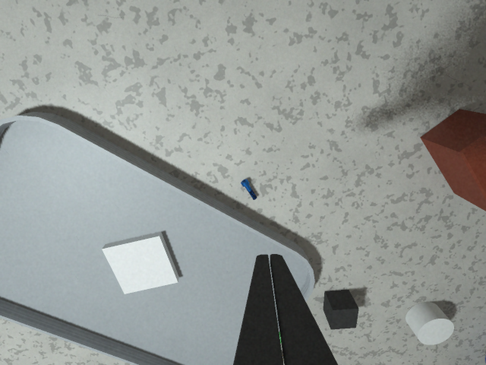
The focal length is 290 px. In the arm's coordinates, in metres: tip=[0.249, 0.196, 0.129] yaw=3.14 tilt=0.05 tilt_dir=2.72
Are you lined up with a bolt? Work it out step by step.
Bolt: at (248, 188)
Going straight down, the gripper lands at: (249, 164)
Offset right in the picture ≈ -0.001 m
Offset up in the picture ≈ -0.019 m
Picture right, in the arm's axes = (cos(yaw), sin(yaw)) = (cos(3.14), sin(3.14)) = (-1.000, 0.002)
Picture up, in the arm's axes = (-sin(yaw), cos(yaw)) = (-0.002, -1.000)
Move = offset right × picture right + offset up × picture up = -0.001 × (-1.000, 0.002) + (-0.019) × (-0.002, -1.000) = (0.001, 0.019) m
Goal = tip + move = (0.249, 0.196) + (0.001, 0.019) = (0.250, 0.215) m
Length of the move = √(0.001² + 0.019²) = 0.019 m
Lined up (within 0.02 m)? 0.019 < 0.02, so yes
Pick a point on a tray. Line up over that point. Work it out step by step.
Tray: at (110, 205)
Going straight down, the gripper lands at: (249, 164)
Offset right in the picture ≈ -0.115 m
Offset up in the picture ≈ -0.030 m
Picture right, in the arm's axes = (cos(yaw), sin(yaw)) = (cos(3.14), sin(3.14)) = (-1.000, 0.002)
Picture up, in the arm's axes = (-sin(yaw), cos(yaw)) = (-0.002, -1.000)
Move = offset right × picture right + offset up × picture up = -0.115 × (-1.000, 0.002) + (-0.030) × (-0.002, -1.000) = (0.115, 0.030) m
Goal = tip + move = (0.249, 0.196) + (0.115, 0.030) = (0.364, 0.226) m
Length of the move = √(0.115² + 0.030²) = 0.119 m
Lined up before the move (within 0.02 m)? 0.119 ≥ 0.02, so no
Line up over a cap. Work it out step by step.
Cap: at (429, 323)
Going straight down, the gripper lands at: (249, 164)
Offset right in the picture ≈ 0.174 m
Offset up in the picture ≈ -0.161 m
Picture right, in the arm's axes = (cos(yaw), sin(yaw)) = (cos(3.14), sin(3.14)) = (-1.000, 0.002)
Picture up, in the arm's axes = (-sin(yaw), cos(yaw)) = (-0.002, -1.000)
Move = offset right × picture right + offset up × picture up = 0.174 × (-1.000, 0.002) + (-0.161) × (-0.002, -1.000) = (-0.174, 0.161) m
Goal = tip + move = (0.249, 0.196) + (-0.174, 0.161) = (0.075, 0.357) m
Length of the move = √((-0.174)² + 0.161²) = 0.237 m
Lined up before the move (within 0.02 m)? 0.237 ≥ 0.02, so no
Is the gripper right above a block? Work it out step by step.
Block: at (461, 153)
Going straight down, the gripper lands at: (249, 164)
Offset right in the picture ≈ 0.138 m
Offset up in the picture ≈ 0.018 m
Picture right, in the arm's axes = (cos(yaw), sin(yaw)) = (cos(3.14), sin(3.14)) = (-1.000, 0.002)
Picture up, in the arm's axes = (-sin(yaw), cos(yaw)) = (-0.002, -1.000)
Move = offset right × picture right + offset up × picture up = 0.138 × (-1.000, 0.002) + 0.018 × (-0.002, -1.000) = (-0.138, -0.018) m
Goal = tip + move = (0.249, 0.196) + (-0.138, -0.018) = (0.111, 0.178) m
Length of the move = √((-0.138)² + (-0.018)²) = 0.139 m
Lined up (within 0.02 m)? 0.139 ≥ 0.02, so no
